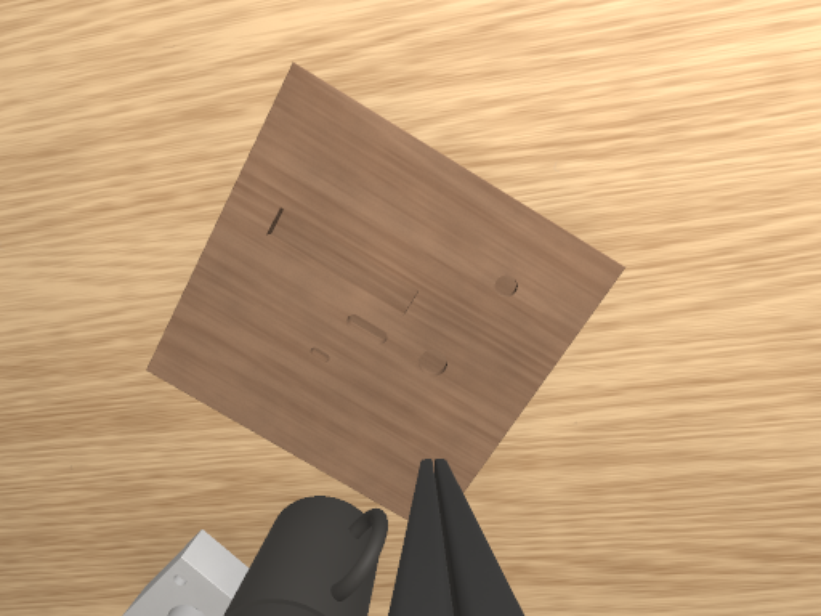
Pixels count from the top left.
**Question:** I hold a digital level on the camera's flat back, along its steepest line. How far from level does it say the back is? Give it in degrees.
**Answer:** 13 degrees

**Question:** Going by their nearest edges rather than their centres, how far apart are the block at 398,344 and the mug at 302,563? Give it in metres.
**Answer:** 0.009 m

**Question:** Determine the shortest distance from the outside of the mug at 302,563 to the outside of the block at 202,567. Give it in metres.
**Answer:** 0.019 m

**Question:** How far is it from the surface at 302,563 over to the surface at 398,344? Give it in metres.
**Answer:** 0.146 m

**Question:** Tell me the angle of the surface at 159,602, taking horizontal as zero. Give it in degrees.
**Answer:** 0 degrees

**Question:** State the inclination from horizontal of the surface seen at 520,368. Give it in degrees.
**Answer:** 0 degrees

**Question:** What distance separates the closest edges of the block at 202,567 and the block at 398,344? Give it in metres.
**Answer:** 0.127 m

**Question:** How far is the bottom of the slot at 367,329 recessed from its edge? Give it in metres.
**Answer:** 0.011 m

